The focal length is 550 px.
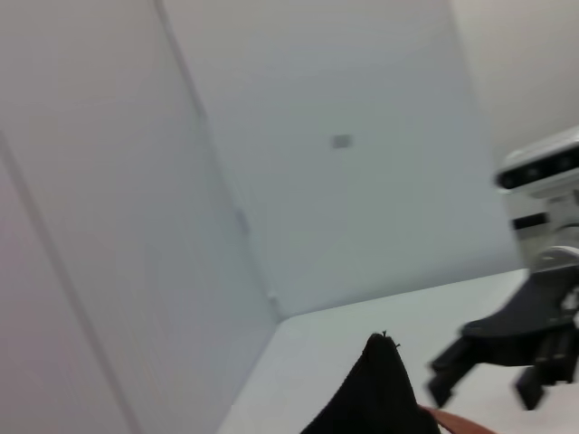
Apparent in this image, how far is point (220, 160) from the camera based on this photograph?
0.92 m

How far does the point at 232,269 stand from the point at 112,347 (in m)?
0.31

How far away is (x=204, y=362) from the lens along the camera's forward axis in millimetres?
745

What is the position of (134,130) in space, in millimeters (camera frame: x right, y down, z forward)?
(-195, -117, 725)

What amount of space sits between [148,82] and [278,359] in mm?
457

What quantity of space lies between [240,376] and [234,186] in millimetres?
312

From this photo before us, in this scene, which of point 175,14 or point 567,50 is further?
point 567,50

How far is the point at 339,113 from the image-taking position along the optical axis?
858mm

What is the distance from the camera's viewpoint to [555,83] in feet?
5.27

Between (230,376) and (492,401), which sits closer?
(492,401)

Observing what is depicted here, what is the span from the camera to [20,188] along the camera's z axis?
531mm

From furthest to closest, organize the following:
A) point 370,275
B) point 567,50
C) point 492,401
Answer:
point 567,50 > point 370,275 > point 492,401

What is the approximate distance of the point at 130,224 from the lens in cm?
66.9

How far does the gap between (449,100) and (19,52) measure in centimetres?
57.2

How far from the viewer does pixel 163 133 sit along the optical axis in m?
0.79

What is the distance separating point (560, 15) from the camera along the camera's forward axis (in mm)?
1543

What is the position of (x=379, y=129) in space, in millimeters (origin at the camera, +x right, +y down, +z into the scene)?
(148, -140, 853)

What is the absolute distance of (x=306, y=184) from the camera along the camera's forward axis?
90.7 centimetres

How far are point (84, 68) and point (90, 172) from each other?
135mm

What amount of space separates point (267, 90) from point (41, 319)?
504mm

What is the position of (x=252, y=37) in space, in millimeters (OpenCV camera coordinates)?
(-47, -280, 850)

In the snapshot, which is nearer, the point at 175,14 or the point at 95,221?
the point at 95,221

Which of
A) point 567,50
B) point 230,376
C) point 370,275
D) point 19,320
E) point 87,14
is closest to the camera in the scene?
point 19,320
